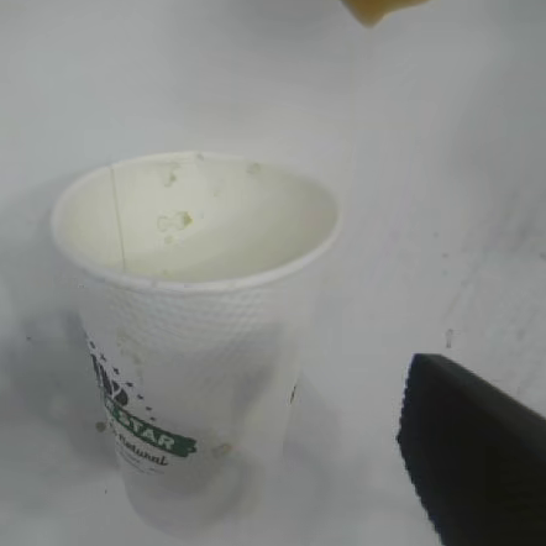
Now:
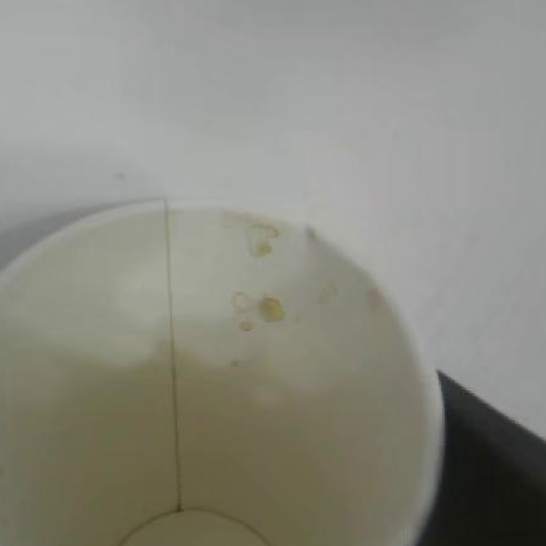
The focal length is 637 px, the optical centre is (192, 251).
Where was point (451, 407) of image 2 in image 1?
on the gripper
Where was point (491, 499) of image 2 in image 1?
on the gripper
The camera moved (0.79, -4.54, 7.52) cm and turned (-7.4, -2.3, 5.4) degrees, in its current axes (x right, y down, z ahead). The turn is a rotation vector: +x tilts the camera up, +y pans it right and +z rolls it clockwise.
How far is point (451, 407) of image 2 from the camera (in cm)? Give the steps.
Same point in image 1: it moves with the camera, so can't triangulate
Estimated depth ≈ 9.8 cm
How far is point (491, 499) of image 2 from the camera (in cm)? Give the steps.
Same point in image 1: it moves with the camera, so can't triangulate
Estimated depth ≈ 8.2 cm
